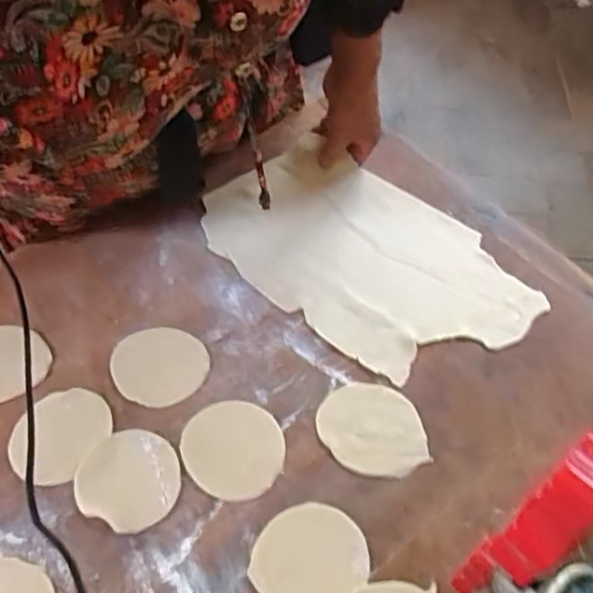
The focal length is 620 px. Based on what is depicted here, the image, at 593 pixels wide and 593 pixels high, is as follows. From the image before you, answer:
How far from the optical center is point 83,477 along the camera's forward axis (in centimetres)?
48.6

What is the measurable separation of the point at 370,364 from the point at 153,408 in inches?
7.58

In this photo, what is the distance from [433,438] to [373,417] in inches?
2.04

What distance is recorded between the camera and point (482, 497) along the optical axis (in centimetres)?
48.6

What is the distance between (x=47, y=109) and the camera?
0.863 feet

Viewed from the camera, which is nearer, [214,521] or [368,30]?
[214,521]

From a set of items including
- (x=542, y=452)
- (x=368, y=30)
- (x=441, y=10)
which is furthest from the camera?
(x=441, y=10)

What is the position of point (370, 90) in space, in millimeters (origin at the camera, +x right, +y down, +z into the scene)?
(74, -206, 625)

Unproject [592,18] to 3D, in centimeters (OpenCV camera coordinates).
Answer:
(97.2, -91.4, 204.4)

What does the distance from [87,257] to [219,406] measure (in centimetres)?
22.0

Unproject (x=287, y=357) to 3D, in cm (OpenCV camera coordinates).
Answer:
(-0.8, 5.5, 55.9)

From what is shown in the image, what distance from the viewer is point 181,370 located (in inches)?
21.56

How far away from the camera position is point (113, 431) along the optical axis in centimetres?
51.6

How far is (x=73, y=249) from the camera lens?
635 millimetres

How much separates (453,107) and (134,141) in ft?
4.891

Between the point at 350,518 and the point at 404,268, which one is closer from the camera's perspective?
the point at 350,518

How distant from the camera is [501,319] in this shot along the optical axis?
1.914 ft

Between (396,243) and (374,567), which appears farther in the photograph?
(396,243)

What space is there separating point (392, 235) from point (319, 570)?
1.116ft

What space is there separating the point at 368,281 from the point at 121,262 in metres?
0.247

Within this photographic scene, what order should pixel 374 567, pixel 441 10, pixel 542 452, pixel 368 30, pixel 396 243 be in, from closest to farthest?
pixel 374 567
pixel 542 452
pixel 368 30
pixel 396 243
pixel 441 10

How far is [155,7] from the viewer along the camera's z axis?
279mm

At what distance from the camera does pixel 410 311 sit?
0.588m
